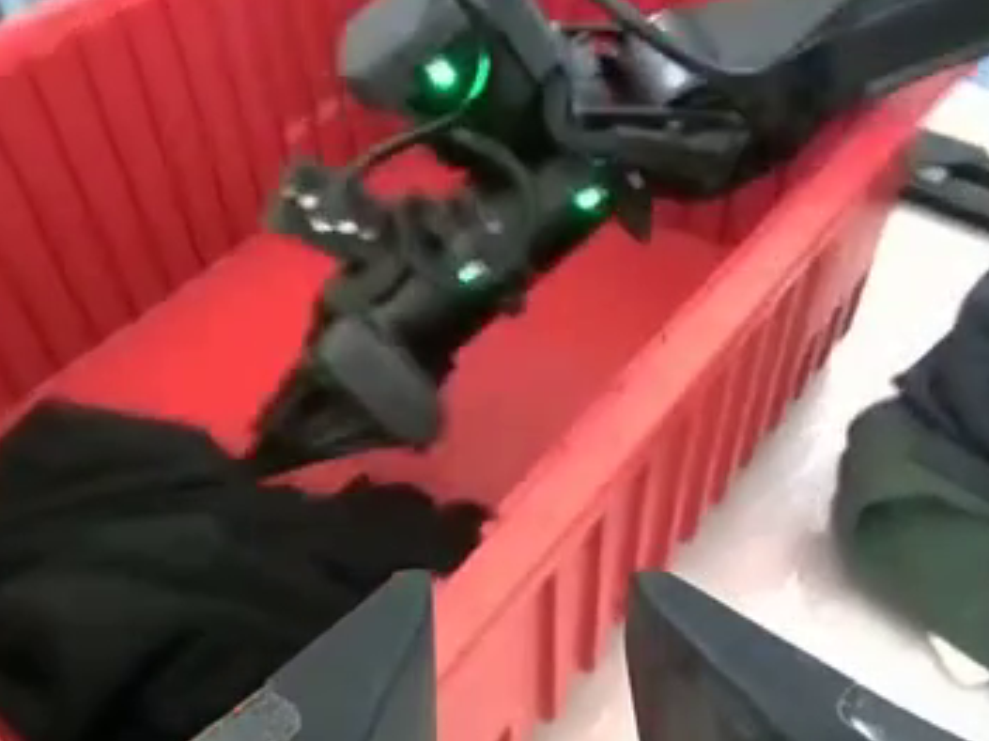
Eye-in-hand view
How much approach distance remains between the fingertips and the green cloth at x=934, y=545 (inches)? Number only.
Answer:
12.1
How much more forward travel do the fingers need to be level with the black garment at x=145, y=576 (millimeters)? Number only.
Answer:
263
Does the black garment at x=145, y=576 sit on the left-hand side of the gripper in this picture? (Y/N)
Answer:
Y
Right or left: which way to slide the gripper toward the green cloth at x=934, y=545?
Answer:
right
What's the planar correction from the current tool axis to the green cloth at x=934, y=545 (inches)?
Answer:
right 9.0 / down 5.4
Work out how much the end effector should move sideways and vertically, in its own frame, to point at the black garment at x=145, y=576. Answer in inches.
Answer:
left 5.6 / down 5.1
